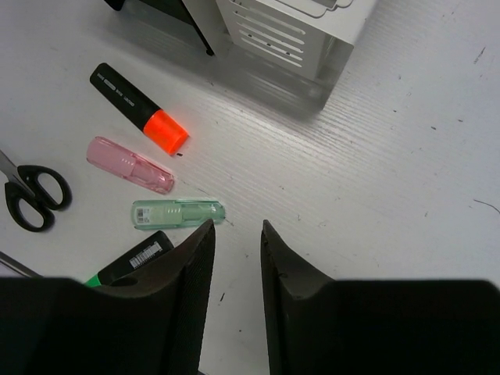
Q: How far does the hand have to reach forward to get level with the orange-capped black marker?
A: 0.142 m
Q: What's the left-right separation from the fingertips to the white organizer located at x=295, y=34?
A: Right: 0.032 m
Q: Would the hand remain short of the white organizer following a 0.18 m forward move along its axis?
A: No
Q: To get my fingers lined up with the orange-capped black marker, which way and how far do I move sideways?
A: Left: 0.088 m
